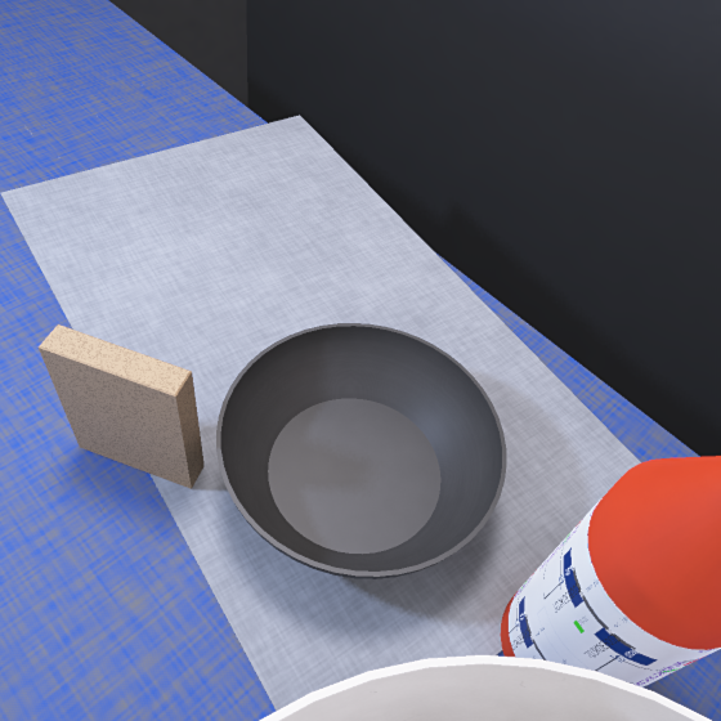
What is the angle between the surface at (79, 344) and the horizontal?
0 degrees.
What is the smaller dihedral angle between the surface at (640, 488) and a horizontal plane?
62 degrees.
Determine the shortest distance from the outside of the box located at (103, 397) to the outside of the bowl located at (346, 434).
0.010 m.
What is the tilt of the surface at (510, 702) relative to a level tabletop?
88 degrees.
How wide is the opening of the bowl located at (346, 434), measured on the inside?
0.159 m.
